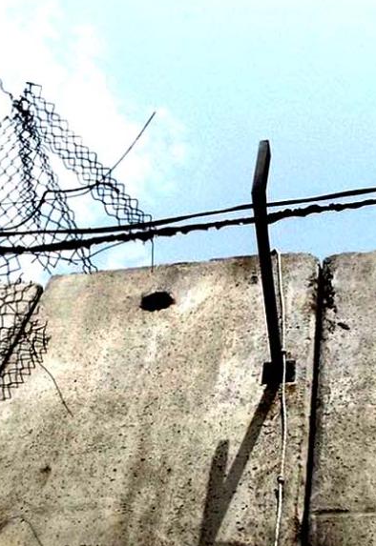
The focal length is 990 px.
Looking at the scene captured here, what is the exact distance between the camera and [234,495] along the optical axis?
3781 mm

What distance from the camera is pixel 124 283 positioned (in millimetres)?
5238

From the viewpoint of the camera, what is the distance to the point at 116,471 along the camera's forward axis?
4.04 meters

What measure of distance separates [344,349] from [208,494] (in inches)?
38.3

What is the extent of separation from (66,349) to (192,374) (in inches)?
29.4

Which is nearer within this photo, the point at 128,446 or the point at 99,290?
the point at 128,446

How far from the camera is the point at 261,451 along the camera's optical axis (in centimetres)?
393

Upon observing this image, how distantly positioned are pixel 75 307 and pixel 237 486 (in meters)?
1.67

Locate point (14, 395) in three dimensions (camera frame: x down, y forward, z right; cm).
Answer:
(58, 465, -81)

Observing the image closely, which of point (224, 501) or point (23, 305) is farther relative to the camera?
point (23, 305)

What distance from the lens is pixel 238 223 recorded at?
162 inches

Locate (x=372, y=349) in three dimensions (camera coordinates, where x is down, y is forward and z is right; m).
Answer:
(0.33, 4.34, 0.81)

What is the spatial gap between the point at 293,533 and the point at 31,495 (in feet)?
3.73

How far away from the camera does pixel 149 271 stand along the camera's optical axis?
5.28 metres

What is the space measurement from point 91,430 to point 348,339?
1.21m

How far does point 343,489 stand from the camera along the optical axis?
3.68 m

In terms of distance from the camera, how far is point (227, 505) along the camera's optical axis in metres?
3.74

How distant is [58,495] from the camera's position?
400 cm

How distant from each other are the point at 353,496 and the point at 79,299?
81.8 inches

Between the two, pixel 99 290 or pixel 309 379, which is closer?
pixel 309 379

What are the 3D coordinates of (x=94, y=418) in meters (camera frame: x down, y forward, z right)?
(0.64, 4.36, -0.41)
